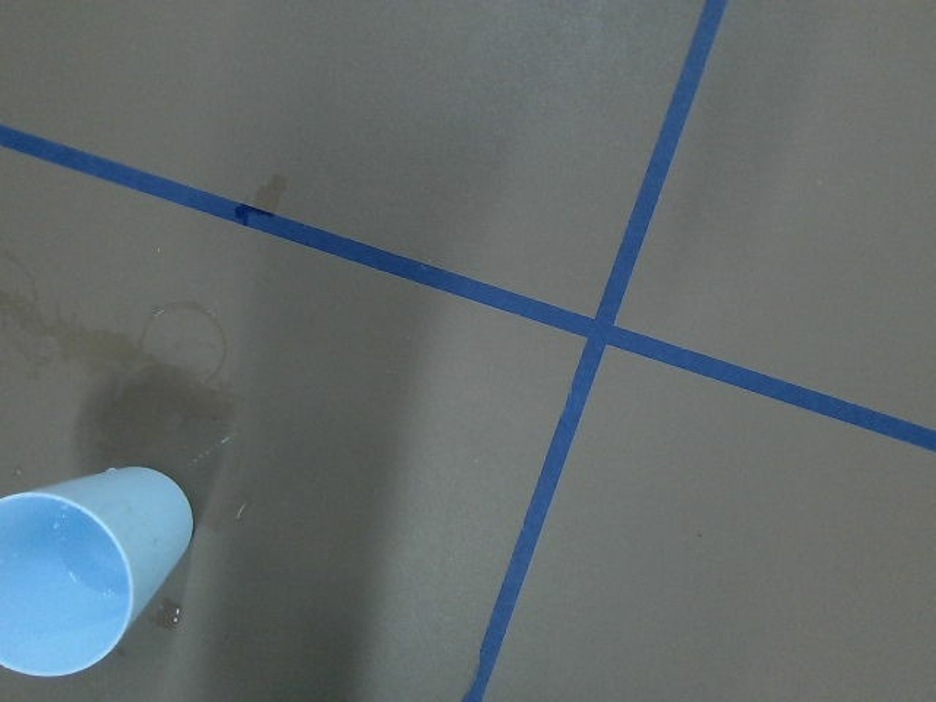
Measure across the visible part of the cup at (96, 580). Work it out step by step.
True span ≈ 8.0 cm
Endpoints: (96, 474), (96, 661)
Span in pixels = 661 - 474 = 187 px
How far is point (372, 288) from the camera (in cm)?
34.1
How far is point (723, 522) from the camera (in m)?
0.347
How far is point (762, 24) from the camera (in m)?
0.325
